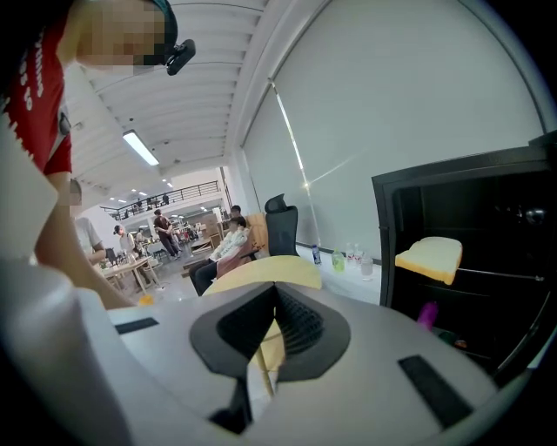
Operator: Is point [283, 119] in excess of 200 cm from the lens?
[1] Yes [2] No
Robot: 2
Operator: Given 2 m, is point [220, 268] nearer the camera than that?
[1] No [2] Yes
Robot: 2
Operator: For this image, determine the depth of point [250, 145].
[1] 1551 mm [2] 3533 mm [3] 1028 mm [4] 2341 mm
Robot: 4
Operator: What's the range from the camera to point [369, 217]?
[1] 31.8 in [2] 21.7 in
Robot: 1
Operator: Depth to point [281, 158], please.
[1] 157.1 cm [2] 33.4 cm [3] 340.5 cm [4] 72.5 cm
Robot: 1
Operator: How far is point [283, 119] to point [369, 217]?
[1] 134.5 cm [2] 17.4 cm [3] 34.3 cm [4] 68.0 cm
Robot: 1
